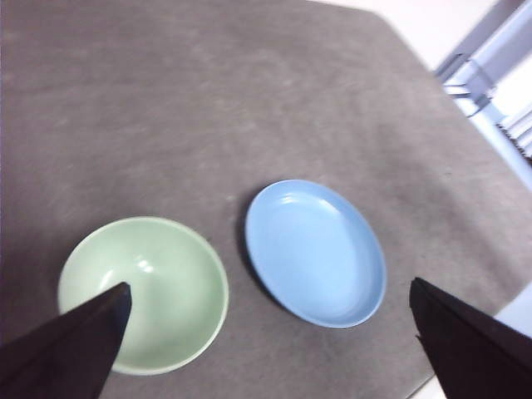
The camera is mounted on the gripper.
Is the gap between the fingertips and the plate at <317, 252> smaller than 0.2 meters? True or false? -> False
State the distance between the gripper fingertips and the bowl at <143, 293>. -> 27.8 centimeters
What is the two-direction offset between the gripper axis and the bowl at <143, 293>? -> 12.5 centimeters left, 14.1 centimeters down
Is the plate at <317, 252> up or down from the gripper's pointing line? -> Down
